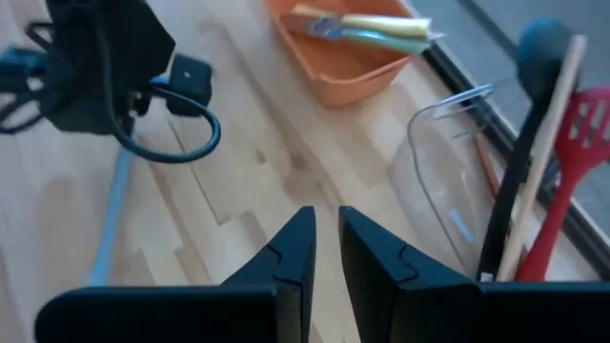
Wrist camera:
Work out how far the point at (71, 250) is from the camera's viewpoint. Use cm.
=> It's roughly 35.0 centimeters from the lens.
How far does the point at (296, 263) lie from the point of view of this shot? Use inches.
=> Estimated at 2.6 inches.
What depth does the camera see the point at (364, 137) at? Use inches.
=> The depth is 16.1 inches.
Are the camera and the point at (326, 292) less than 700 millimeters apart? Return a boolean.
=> True
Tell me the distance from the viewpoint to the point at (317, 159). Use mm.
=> Looks like 396 millimeters.
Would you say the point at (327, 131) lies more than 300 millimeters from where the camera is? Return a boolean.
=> True
